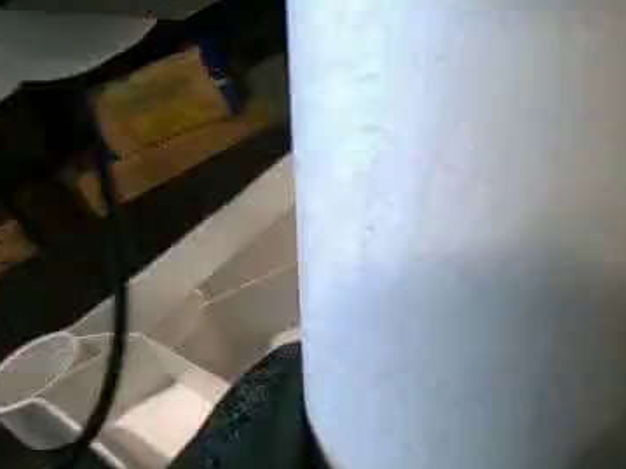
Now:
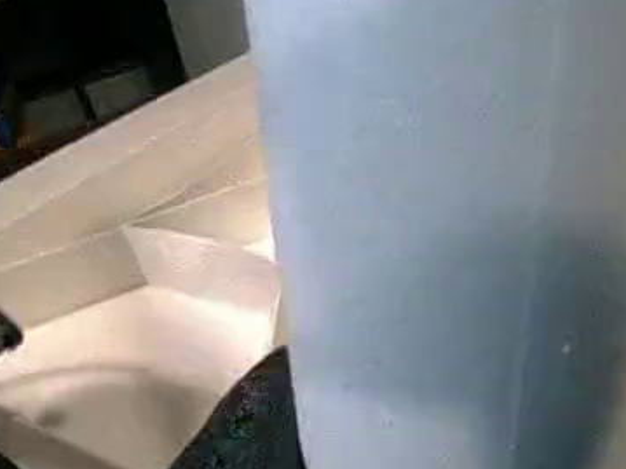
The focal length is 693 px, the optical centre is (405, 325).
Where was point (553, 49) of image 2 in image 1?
out of view
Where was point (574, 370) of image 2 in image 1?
moved
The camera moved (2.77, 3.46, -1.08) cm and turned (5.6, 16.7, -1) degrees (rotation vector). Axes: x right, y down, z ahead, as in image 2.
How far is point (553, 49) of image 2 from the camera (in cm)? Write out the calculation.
Same point in image 1: out of view, so can't triangulate
Depth ~ 4.2 cm
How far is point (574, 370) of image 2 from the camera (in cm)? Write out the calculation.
Same point in image 1: it moved, so can't triangulate
Depth ~ 5.4 cm
